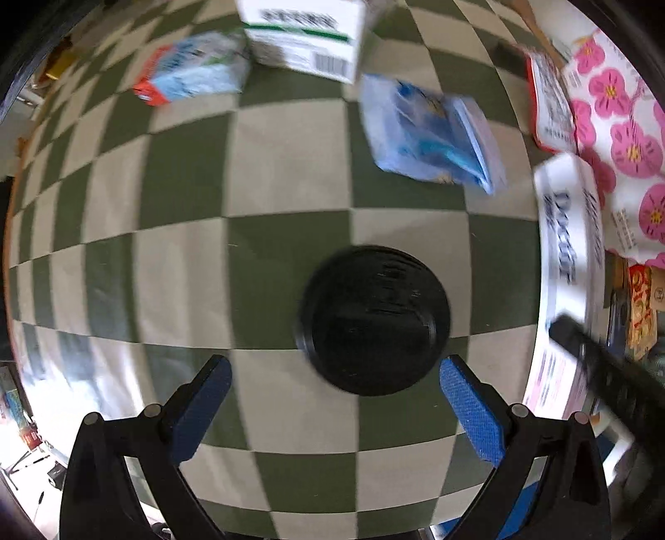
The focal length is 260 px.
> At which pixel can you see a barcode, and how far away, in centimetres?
331,65, 12.3 centimetres
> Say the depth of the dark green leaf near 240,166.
I can't tell, because I don't see any dark green leaf.
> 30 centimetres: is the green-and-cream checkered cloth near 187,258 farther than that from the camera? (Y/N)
N
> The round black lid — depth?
Somewhere near 13.0 centimetres.
